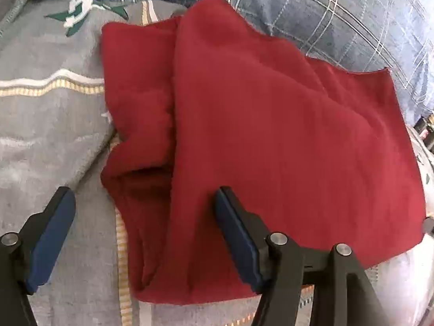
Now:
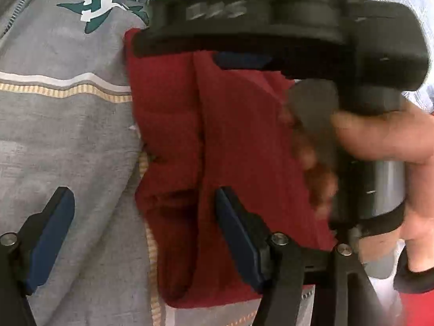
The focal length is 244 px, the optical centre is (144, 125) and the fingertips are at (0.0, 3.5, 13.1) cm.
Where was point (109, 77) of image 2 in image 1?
[83, 72]
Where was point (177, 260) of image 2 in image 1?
[147, 247]
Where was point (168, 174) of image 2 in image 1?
[136, 154]
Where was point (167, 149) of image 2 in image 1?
[136, 131]
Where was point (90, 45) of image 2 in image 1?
[68, 45]
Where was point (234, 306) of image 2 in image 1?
[225, 305]
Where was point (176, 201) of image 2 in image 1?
[145, 182]
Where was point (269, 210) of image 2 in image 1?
[251, 192]
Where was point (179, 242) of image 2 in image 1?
[148, 225]
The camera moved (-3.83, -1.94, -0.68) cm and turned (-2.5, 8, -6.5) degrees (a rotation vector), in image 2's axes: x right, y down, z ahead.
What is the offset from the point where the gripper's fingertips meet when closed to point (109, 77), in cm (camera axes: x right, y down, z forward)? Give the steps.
Match in image 1: (83, 72)
Lens distortion: small
With the camera's turn undone = (83, 72) rotated by (2.5, -8, 6.5) degrees = (52, 49)
Parallax in x = 52 − 109 = -57 px
Pixels from centre = 52 − 144 = -92 px
Depth = (focal length × move right − pixels from centre × move ahead) / parallax = (244 × (-3.83) − (-92) × (-0.68)) / (-57) = (-934.52 − 62.56) / (-57) = -997.08 / (-57) = 17.5 cm
Right of the camera = (x − centre x) × depth / focal length = (109 − 144) × 17.5 / 244 = -2.5 cm
Down from the camera = (y − centre y) × depth / focal length = (77 − 125) × 17.5 / 244 = -3.4 cm
Offset = (right, down, depth) − fingertips = (-2.5, -3.4, 17.5) − (0.0, 3.5, 13.1) = (-2.5, -6.9, 4.4) cm
Would the fingertips close on that exact spot? no
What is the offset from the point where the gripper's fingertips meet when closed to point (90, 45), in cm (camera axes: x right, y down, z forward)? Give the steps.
Match in image 1: (68, 45)
Lens distortion: small
With the camera's turn undone = (68, 45) rotated by (2.5, -8, 6.5) degrees = (38, 18)
Parallax in x = 38 − 90 = -52 px
Pixels from centre = 38 − 144 = -106 px
Depth = (focal length × move right − pixels from centre × move ahead) / parallax = (244 × (-3.83) − (-106) × (-0.68)) / (-52) = (-934.52 − 72.08) / (-52) = -1006.6 / (-52) = 19.4 cm
Right of the camera ≈ -4.6 cm
Down from the camera ≈ -6.7 cm
Offset = (right, down, depth) − fingertips = (-4.6, -6.7, 19.4) − (0.0, 3.5, 13.1) = (-4.6, -10.2, 6.3) cm
Would the fingertips close on that exact spot? no
